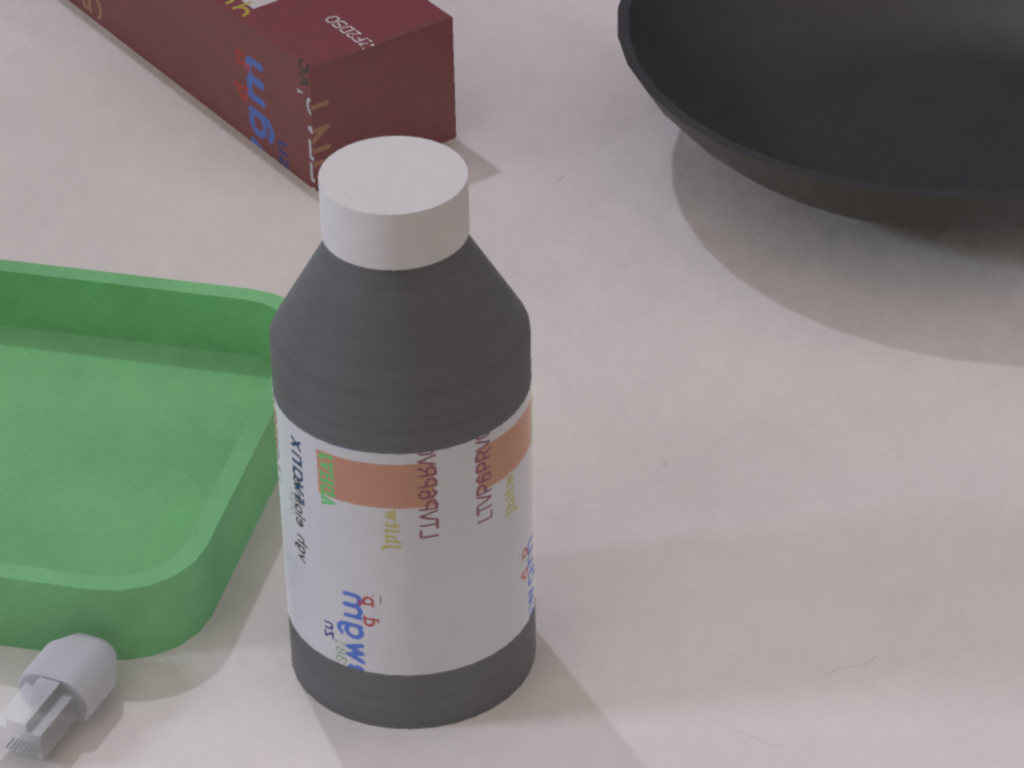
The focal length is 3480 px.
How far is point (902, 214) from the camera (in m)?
0.861
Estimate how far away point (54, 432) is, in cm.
83.0
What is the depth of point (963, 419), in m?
0.833
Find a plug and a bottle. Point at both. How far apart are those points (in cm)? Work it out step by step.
Plug: pixel (57, 693), depth: about 74.0 cm
Bottle: pixel (404, 449), depth: about 70.1 cm
Gap across the image: about 9.2 cm
Depth gap = 74.0 - 70.1 = 3.9 cm
Distance = sqrt(gap across the image^2 + depth gap^2) = sqrt(9.2^2 + 3.9^2) = 10.0 cm
